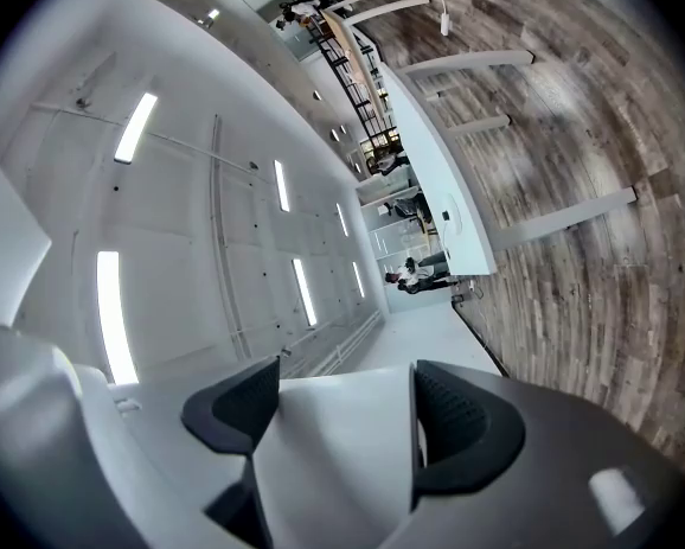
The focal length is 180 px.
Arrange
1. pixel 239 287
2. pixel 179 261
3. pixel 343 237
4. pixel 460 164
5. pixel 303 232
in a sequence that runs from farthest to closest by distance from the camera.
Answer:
pixel 343 237 > pixel 303 232 > pixel 239 287 > pixel 179 261 > pixel 460 164

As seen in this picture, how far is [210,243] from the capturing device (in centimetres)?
207.0

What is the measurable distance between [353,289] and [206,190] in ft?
16.494

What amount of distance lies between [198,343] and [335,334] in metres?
3.346

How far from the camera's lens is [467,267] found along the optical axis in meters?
0.493

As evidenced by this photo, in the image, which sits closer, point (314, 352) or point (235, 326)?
point (235, 326)

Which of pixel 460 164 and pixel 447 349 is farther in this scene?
pixel 447 349

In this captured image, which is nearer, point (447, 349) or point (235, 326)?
point (235, 326)

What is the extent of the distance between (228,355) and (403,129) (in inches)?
105.72

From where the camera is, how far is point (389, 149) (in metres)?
2.273

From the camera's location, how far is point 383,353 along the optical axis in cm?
365.8

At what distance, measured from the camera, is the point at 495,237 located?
34.1cm

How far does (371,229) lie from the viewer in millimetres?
6034

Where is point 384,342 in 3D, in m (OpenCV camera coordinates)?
(1.052, 1.693, 4.249)

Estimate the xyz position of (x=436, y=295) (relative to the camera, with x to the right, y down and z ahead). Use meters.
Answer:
(3.153, 0.715, 5.553)

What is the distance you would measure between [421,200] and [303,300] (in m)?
2.596

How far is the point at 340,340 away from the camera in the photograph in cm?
439.3

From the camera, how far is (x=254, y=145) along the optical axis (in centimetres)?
326.5

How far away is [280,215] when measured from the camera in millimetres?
3882

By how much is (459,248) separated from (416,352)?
3.394 m

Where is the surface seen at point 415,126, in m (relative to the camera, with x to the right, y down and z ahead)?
(0.238, -0.487, 0.463)

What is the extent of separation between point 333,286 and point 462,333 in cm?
359.7

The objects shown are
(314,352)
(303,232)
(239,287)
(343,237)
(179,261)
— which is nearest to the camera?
(179,261)
